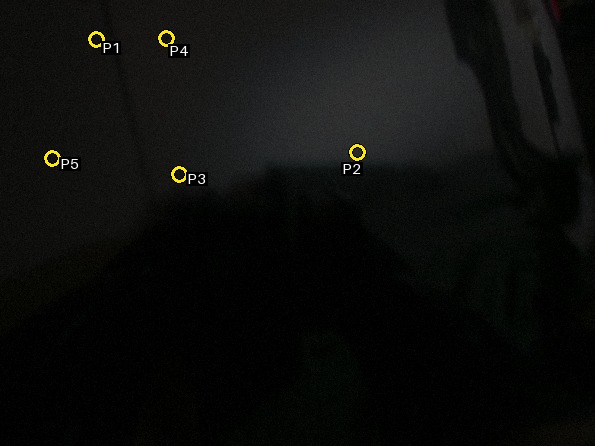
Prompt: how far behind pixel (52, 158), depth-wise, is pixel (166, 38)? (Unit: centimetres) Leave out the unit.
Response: 3.1

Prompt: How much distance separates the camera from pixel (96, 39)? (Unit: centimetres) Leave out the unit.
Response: 11.0

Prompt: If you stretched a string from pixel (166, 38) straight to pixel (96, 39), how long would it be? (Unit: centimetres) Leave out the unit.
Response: 2.7

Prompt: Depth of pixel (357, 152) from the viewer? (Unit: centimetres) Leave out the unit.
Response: 19.0

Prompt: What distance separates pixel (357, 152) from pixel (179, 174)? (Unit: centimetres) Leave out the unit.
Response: 10.3

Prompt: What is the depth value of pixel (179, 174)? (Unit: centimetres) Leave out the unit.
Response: 12.7

